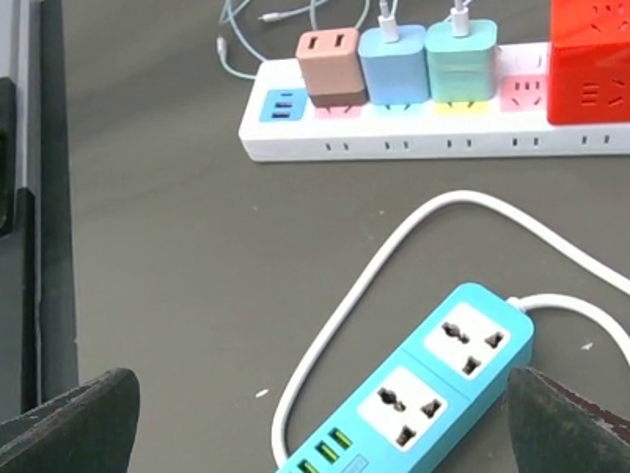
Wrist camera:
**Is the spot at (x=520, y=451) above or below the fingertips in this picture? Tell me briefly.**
The spot at (x=520, y=451) appears below the fingertips in the picture.

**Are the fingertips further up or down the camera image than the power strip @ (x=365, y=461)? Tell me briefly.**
In the camera image, the fingertips appear further up.

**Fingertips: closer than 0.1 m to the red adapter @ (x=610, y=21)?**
no

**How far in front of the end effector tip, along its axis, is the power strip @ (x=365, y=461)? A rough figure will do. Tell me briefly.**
Something like 0.05 m.

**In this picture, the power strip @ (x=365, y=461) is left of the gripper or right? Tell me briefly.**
I'd say right.

